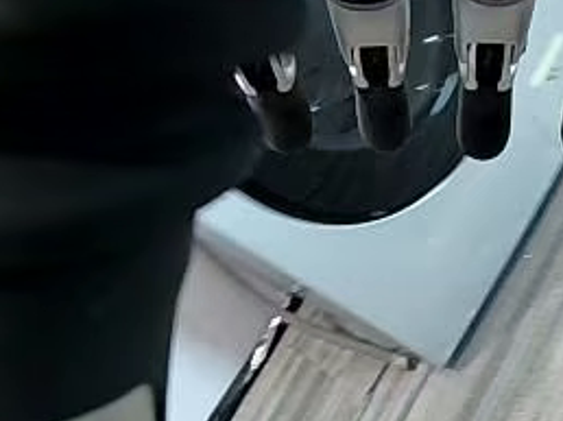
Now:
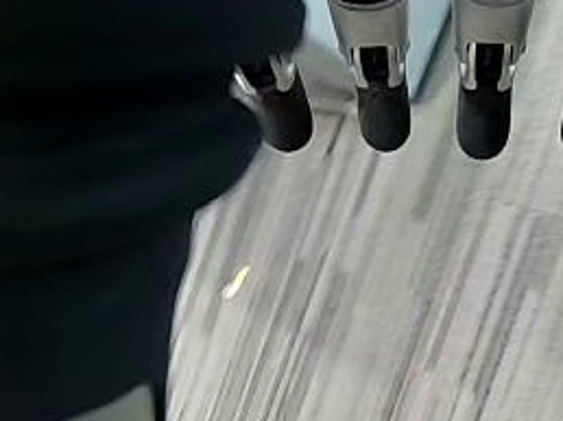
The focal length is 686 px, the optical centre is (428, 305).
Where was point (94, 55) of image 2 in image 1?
on the gripper
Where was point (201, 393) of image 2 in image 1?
out of view
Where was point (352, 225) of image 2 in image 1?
out of view
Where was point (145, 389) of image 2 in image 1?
on the gripper
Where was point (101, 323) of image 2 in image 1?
on the gripper
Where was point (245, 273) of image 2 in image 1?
out of view
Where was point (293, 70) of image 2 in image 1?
on the gripper
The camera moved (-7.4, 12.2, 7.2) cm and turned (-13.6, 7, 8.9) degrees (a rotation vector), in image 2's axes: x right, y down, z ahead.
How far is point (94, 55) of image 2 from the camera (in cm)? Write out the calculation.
In image 1: it moves with the camera, so can't triangulate
Depth by eye ≈ 5.2 cm
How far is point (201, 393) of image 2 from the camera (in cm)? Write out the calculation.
In image 1: out of view, so can't triangulate
Depth by eye ≈ 105.9 cm
